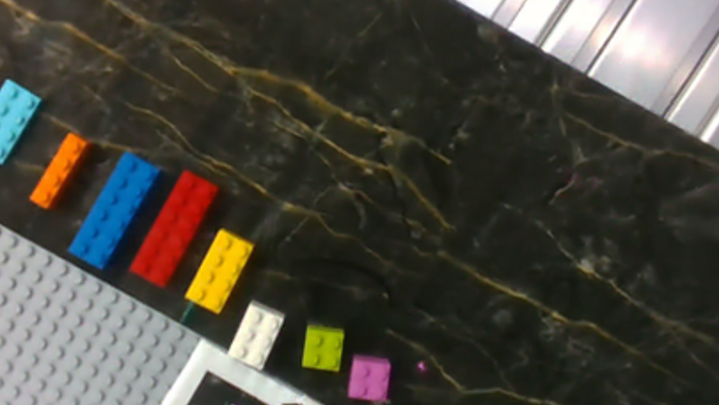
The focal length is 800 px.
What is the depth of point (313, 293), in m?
0.346
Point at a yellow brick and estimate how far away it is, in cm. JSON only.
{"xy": [210, 290], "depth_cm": 33.5}
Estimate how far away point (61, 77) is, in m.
0.338
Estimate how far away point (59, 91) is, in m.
0.338
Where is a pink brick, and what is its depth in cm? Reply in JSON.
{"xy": [368, 388], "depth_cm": 34.0}
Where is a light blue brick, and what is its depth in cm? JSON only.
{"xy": [16, 103], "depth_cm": 33.4}
